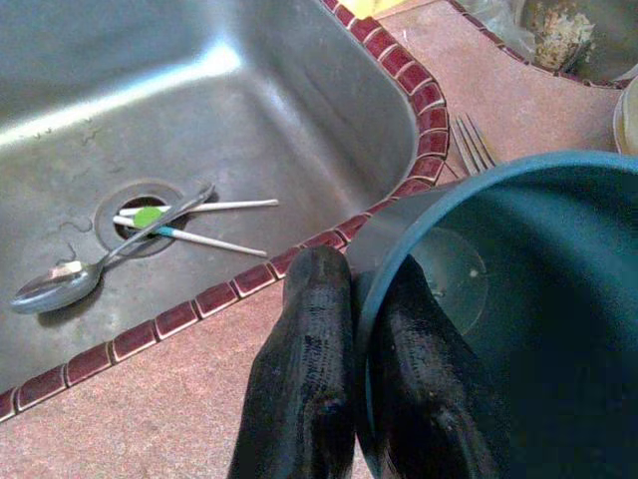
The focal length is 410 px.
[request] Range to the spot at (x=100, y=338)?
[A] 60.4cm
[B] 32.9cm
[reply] [B]
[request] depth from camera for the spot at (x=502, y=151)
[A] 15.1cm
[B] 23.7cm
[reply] [B]
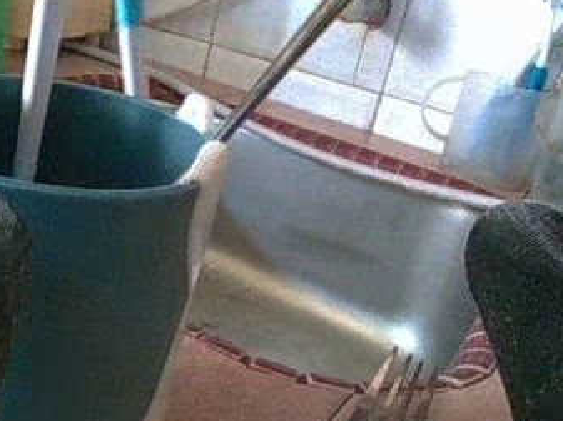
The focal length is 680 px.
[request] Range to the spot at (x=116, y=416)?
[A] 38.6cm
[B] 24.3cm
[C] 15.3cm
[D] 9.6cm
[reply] [C]
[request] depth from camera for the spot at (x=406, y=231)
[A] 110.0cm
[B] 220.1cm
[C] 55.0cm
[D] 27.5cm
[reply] [C]
